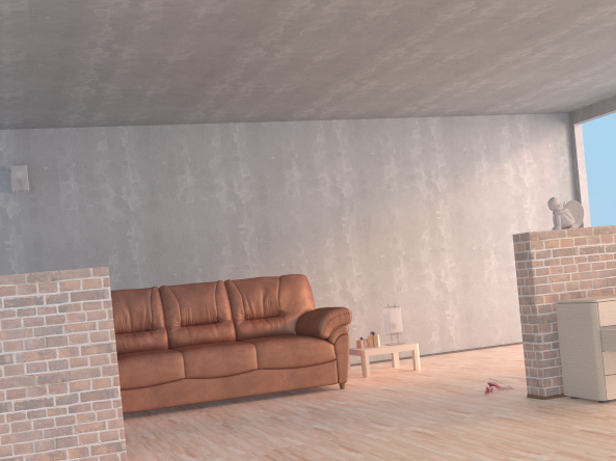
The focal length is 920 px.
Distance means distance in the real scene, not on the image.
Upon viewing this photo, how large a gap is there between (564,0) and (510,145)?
4220 millimetres

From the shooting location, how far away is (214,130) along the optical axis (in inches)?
351

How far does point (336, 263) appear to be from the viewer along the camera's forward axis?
30.1 feet

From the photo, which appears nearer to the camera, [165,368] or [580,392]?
[580,392]

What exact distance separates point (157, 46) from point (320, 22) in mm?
1073

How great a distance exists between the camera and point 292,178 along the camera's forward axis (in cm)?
912

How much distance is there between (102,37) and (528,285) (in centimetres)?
304

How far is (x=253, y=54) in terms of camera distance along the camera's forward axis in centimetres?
644

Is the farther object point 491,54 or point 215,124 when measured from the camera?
point 215,124

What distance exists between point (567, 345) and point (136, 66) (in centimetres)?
346

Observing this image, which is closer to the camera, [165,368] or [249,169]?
[165,368]

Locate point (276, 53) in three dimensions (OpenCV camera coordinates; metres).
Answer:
(-0.21, -1.22, 6.47)

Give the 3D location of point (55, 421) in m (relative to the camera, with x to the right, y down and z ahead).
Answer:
(-1.30, 0.98, 4.77)

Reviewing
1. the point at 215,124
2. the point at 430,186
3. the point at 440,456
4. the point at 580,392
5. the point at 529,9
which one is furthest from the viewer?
the point at 430,186

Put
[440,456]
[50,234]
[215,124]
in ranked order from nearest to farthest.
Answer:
[440,456] < [50,234] < [215,124]

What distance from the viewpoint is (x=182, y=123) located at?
8757mm

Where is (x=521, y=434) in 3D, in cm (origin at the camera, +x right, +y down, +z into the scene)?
(109, 103, 457)

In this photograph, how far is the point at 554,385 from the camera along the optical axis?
18.6ft

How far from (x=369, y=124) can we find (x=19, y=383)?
545cm

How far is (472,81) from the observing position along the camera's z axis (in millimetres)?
7984

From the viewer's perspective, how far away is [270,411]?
6394mm

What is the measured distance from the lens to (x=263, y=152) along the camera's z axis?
904 centimetres

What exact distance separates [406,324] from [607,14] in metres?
4.13
